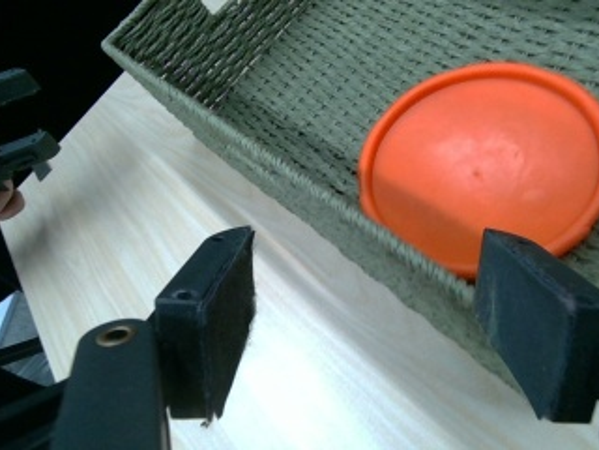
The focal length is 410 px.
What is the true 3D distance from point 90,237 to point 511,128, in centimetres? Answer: Just about 41.4cm.
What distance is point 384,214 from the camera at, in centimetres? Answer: Approximately 25.8cm.
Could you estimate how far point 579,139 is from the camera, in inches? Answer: It's about 8.7in away.
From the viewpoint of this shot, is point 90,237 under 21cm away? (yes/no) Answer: No
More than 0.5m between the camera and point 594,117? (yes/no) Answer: No
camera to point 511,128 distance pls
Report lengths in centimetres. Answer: I'd say 24.2cm.
